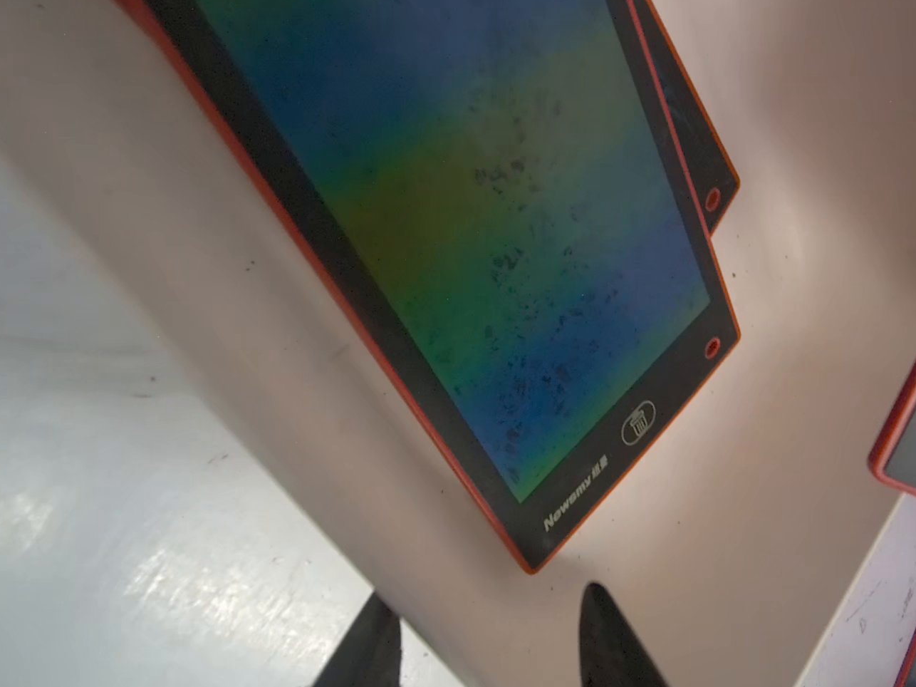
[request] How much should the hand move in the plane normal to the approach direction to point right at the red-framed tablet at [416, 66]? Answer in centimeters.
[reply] 2.2 centimeters left, 9.1 centimeters up
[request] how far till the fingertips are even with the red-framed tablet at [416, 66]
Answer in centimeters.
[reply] roughly 8.3 centimeters
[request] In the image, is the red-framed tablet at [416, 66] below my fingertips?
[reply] no
